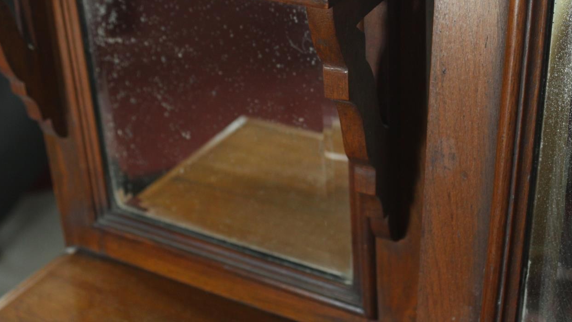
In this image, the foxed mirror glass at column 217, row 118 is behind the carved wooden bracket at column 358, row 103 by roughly seventeen centimetres.
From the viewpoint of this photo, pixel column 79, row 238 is one hundred seventeen centimetres away.
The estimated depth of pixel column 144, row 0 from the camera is one hundred one centimetres.
